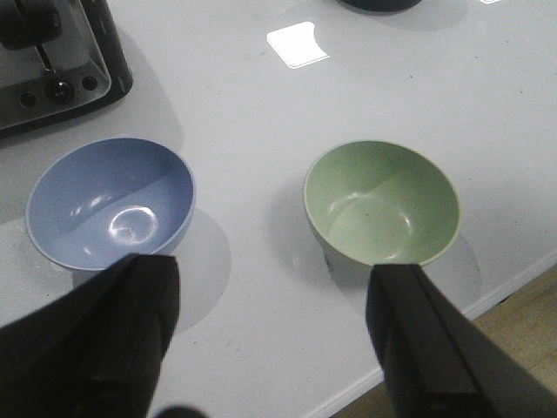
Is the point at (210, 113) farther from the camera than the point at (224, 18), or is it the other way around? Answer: The point at (224, 18) is more distant.
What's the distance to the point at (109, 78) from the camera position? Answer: About 45.6 cm.
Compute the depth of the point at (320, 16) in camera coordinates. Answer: Close to 62.4 cm.
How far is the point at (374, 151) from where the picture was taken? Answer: 40.6 cm or so.
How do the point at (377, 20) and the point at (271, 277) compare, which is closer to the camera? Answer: The closer one is the point at (271, 277).
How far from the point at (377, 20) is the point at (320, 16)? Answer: It's about 8.2 cm.
